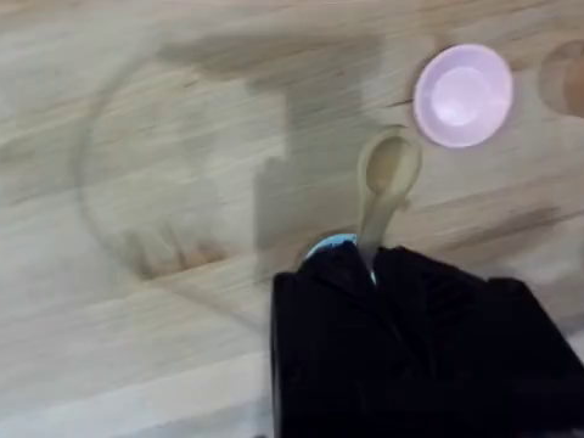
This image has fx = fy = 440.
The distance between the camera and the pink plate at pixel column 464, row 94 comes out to 37 cm.
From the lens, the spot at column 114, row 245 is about 37 cm away.
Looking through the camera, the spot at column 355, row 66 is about 36 cm away.
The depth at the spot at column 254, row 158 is 37 cm.
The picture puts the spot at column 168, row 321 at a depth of 39 cm.
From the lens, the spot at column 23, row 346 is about 38 cm away.
